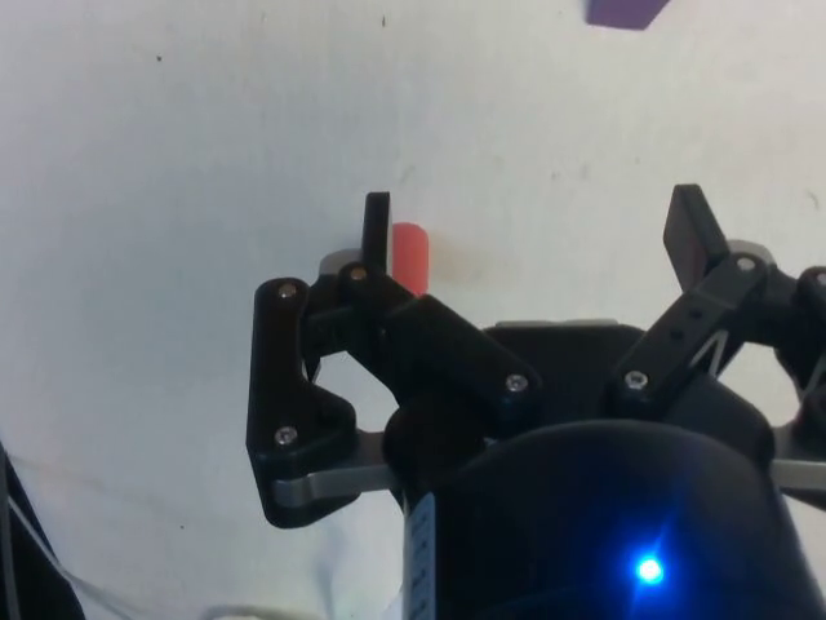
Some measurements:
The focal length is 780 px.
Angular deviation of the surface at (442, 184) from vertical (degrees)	90
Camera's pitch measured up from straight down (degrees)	41
